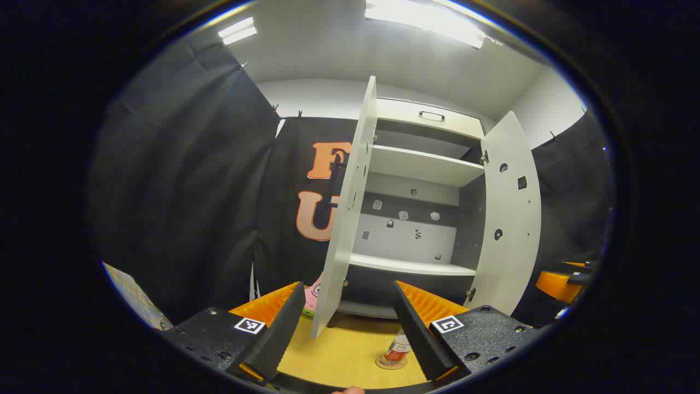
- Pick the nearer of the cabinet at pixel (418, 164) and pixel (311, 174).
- The cabinet at pixel (418, 164).
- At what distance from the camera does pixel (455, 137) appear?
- About 604 millimetres.
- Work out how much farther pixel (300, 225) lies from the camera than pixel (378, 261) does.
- About 392 millimetres.
